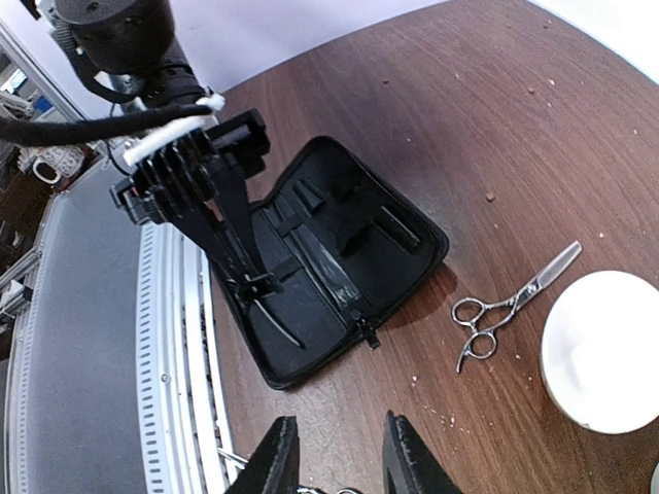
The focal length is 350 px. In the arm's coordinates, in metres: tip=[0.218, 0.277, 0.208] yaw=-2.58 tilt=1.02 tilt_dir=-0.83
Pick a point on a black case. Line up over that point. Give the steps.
Black case: at (348, 247)
Going straight down, the gripper lands at: (410, 439)
Error right in the image ≈ -0.041 m
Error up in the image ≈ 0.181 m
Image right, in the arm's axes = (cos(yaw), sin(yaw)) = (cos(-2.58), sin(-2.58)) = (-0.846, -0.533)
Image up, in the arm's axes = (-sin(yaw), cos(yaw)) = (0.533, -0.846)
Move = error right × image right + error up × image up = -0.041 × (-0.846, -0.533) + 0.181 × (0.533, -0.846) = (0.131, -0.131) m
Goal = tip + move = (0.218, 0.277) + (0.131, -0.131) = (0.349, 0.146) m
Distance to move = √(0.131² + (-0.131)²) = 0.185 m
Already lined up (within 0.02 m)? 0.185 ≥ 0.02, so no
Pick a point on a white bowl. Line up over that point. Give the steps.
White bowl: at (600, 339)
Going straight down, the gripper lands at: (410, 439)
Error right in the image ≈ 0.171 m
Error up in the image ≈ 0.052 m
Image right, in the arm's axes = (cos(yaw), sin(yaw)) = (cos(-2.58), sin(-2.58)) = (-0.846, -0.533)
Image up, in the arm's axes = (-sin(yaw), cos(yaw)) = (0.533, -0.846)
Move = error right × image right + error up × image up = 0.171 × (-0.846, -0.533) + 0.052 × (0.533, -0.846) = (-0.117, -0.135) m
Goal = tip + move = (0.218, 0.277) + (-0.117, -0.135) = (0.101, 0.142) m
Distance to move = √((-0.117)² + (-0.135)²) = 0.179 m
Already lined up (within 0.02 m)? 0.179 ≥ 0.02, so no
